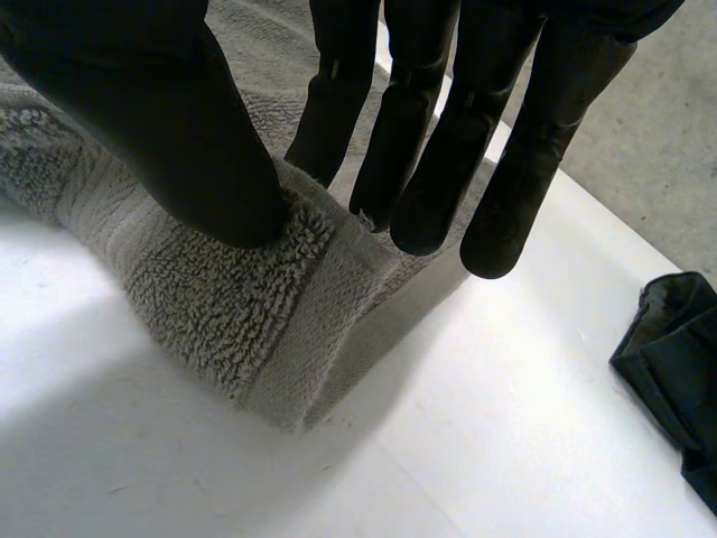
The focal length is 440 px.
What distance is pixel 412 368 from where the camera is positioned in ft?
0.61

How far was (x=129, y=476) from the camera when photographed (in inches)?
4.33

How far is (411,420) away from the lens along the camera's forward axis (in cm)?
16.6

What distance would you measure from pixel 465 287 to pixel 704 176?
448 mm

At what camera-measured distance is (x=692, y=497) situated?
221mm

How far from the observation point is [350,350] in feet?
0.57

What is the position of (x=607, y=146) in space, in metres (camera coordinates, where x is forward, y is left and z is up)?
(0.552, -0.319, 0.150)

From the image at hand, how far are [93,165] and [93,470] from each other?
0.09 meters

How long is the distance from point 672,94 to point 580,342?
0.40 meters

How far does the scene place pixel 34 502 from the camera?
0.323 feet

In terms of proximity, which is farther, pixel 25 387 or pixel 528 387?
pixel 528 387

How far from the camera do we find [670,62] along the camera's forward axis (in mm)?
494

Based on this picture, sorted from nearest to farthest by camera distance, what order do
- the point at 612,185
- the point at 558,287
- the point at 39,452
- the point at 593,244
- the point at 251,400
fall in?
the point at 39,452, the point at 251,400, the point at 558,287, the point at 593,244, the point at 612,185

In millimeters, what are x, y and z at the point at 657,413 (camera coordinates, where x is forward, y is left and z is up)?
(247, -171, -83)

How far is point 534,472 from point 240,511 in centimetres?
12.3

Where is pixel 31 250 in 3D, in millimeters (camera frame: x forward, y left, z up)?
(136, 100, 5)

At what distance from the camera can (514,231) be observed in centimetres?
11.2

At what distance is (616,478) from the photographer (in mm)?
202

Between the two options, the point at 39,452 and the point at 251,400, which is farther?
the point at 251,400

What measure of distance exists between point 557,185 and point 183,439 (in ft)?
1.66

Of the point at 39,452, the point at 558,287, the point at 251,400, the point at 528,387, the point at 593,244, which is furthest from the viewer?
the point at 593,244

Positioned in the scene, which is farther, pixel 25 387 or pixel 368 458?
pixel 368 458

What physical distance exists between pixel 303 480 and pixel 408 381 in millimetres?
63
